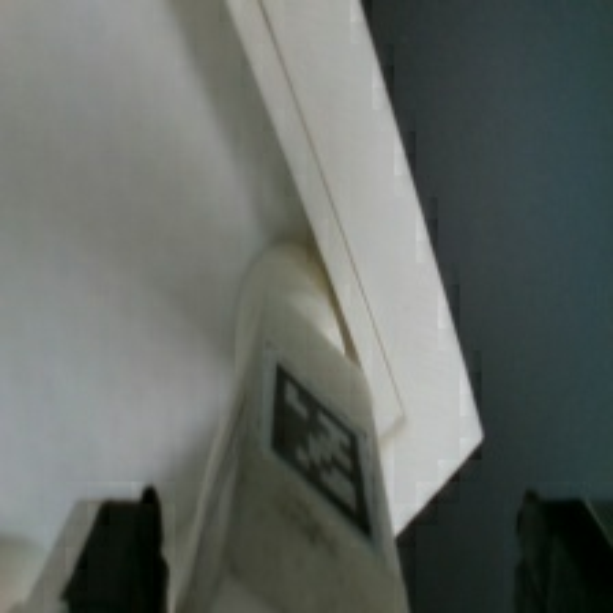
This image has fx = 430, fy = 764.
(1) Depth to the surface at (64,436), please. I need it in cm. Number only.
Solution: 15.1
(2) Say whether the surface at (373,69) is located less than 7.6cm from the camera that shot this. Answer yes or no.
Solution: No
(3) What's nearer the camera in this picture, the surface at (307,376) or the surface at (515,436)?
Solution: surface at (307,376)
